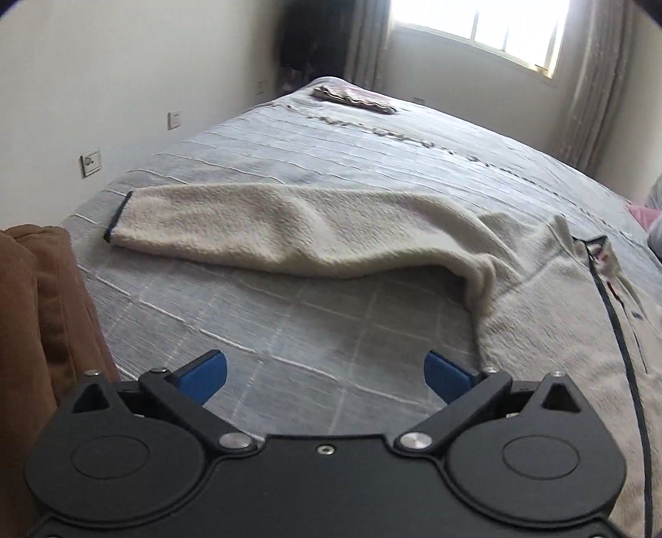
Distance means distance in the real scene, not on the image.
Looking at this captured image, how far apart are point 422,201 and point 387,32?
6.737 feet

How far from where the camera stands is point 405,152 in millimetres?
661

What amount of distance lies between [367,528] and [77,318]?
218 mm

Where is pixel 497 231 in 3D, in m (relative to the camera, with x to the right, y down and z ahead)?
(0.263, -0.074, 0.412)

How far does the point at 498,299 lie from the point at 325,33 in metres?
2.125

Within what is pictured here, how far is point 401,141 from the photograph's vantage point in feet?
2.367

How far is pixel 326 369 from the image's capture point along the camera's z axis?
24.4 centimetres

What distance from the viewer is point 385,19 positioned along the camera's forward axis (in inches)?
60.48

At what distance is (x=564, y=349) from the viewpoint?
0.865 feet

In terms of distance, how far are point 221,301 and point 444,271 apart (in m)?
0.255

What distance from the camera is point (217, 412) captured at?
20.2 centimetres

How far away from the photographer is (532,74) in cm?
152.1

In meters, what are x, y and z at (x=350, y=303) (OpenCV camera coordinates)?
(0.025, 0.022, 0.298)

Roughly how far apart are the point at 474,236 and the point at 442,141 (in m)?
0.577

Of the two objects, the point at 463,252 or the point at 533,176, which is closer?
the point at 463,252

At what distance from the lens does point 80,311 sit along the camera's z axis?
6.59 inches

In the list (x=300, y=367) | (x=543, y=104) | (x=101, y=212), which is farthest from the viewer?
(x=543, y=104)

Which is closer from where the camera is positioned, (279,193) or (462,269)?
(462,269)

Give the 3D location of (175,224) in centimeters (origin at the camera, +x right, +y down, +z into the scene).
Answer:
(-17.6, -6.5, 32.9)

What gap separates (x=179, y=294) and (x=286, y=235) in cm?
12.9

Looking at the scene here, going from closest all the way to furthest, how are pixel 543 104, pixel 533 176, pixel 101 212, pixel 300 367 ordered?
pixel 300 367
pixel 101 212
pixel 533 176
pixel 543 104

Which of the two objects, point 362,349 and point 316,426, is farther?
point 362,349

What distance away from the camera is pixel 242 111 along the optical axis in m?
1.664
